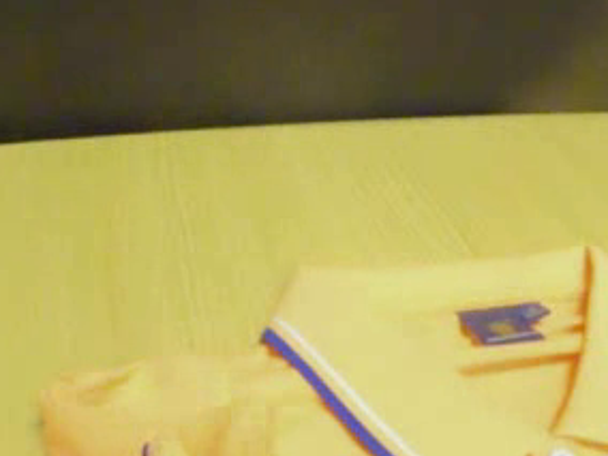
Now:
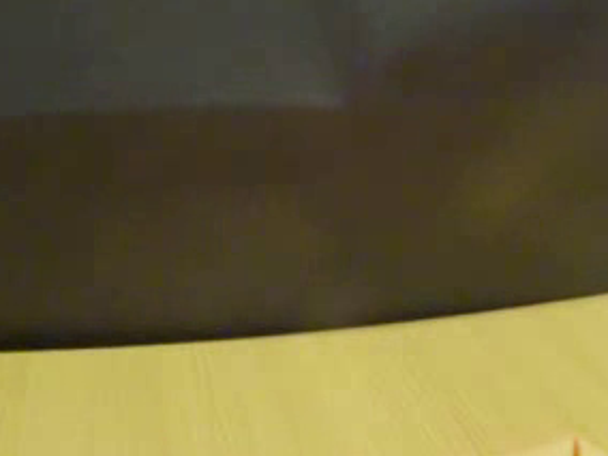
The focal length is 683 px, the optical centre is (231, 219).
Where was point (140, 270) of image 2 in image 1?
[95, 54]
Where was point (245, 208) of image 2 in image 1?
out of view
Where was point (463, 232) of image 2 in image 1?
[456, 23]
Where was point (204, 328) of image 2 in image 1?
[169, 124]
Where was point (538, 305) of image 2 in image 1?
[541, 118]
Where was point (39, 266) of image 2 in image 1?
out of view
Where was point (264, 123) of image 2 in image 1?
out of view
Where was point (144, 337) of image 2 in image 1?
[103, 134]
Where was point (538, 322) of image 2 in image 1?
[541, 134]
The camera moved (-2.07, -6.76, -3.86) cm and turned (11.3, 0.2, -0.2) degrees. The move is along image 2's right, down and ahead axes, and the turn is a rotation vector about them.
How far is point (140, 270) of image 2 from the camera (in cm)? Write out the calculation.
Match in image 1: (95, 54)
Lens distortion: too large to triangulate
Depth ≈ 42.6 cm
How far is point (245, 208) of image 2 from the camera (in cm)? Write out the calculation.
Match in image 1: out of view, so can't triangulate
Depth ≈ 41.5 cm
